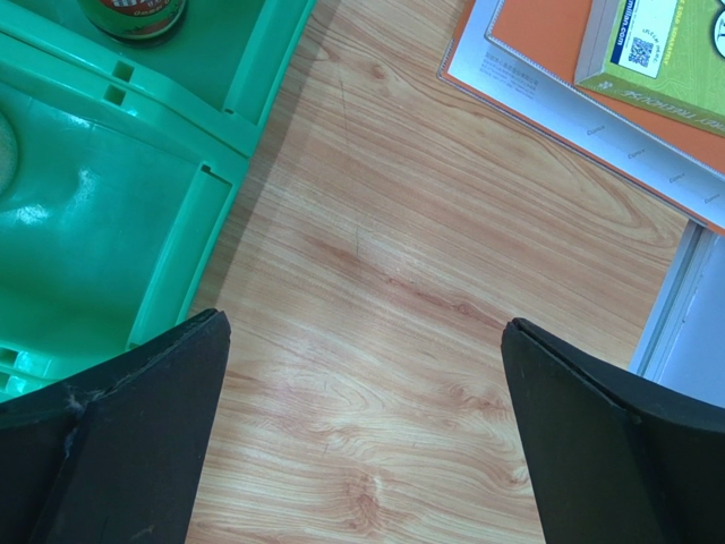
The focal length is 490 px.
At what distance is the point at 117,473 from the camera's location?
0.279ft

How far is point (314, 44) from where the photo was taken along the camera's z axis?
0.936 ft

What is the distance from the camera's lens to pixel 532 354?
12.0 centimetres

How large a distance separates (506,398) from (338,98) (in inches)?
9.05

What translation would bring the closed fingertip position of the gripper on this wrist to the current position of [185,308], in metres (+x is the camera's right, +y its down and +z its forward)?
(-0.092, 0.002, 0.101)

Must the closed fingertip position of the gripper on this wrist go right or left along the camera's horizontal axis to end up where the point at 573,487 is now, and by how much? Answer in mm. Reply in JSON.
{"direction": "right", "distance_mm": 41}

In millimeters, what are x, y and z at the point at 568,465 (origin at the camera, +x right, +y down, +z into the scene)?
(43, 40, 100)

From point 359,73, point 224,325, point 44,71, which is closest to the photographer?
point 224,325

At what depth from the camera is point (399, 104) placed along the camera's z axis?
301 mm

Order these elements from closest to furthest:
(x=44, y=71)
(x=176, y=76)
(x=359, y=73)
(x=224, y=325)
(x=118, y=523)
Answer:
(x=118, y=523) → (x=224, y=325) → (x=44, y=71) → (x=176, y=76) → (x=359, y=73)

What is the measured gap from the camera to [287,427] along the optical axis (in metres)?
0.304

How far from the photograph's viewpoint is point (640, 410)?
76mm

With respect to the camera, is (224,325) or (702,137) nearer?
(224,325)

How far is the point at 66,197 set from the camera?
0.260 m

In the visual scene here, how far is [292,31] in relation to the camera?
24.9 centimetres

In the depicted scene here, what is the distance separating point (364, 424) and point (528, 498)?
0.462 feet

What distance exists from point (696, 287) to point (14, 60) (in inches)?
19.40

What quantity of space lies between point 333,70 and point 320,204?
0.262 ft

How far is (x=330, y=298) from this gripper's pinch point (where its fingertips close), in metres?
0.155

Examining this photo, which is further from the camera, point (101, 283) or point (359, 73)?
point (359, 73)

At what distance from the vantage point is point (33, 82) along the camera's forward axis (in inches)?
7.76

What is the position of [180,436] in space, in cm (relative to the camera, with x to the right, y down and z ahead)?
(-4.2, 3.8, 11.3)

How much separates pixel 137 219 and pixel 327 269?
0.364 feet

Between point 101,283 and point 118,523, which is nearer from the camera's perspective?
point 118,523

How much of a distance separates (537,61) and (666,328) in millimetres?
280

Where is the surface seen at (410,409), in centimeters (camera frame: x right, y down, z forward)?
(3.2, 9.1, 32.3)

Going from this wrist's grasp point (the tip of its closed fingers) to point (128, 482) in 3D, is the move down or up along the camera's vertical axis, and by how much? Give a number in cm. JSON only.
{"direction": "down", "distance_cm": 2.2}
